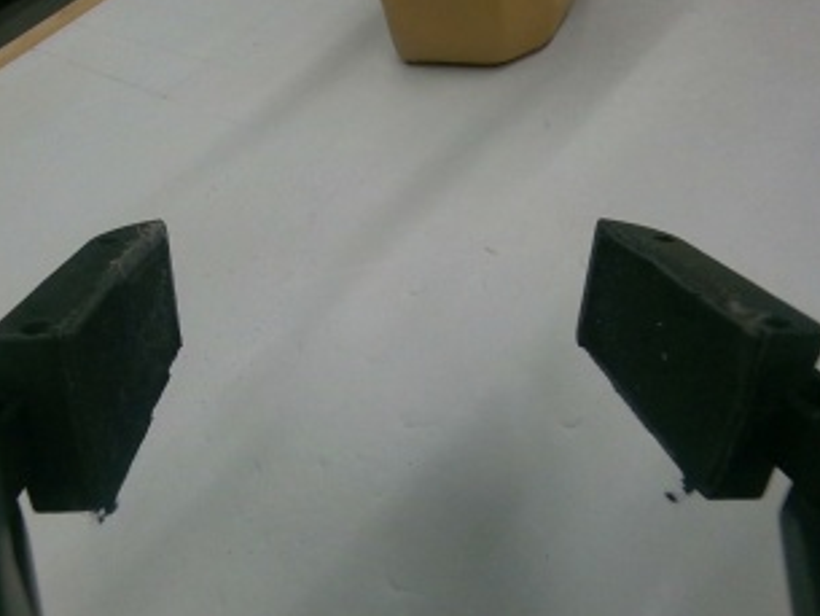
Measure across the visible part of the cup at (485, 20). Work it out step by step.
Real size ≈ 6.4 cm
Edge pixels: (388, 20), (563, 20)
Apparent size = 563 − 388 = 175 px
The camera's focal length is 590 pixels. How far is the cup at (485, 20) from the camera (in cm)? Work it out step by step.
Distance = focal length × real size ÷ apparent size = 590 × 6.4 ÷ 175 = 21.6 cm
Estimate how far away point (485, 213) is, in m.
0.176
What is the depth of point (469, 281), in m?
0.163
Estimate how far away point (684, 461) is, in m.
0.084
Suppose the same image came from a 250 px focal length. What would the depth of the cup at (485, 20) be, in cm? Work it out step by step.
Distance = focal length × real size ÷ apparent size = 250 × 6.4 ÷ 175 = 9.1 cm
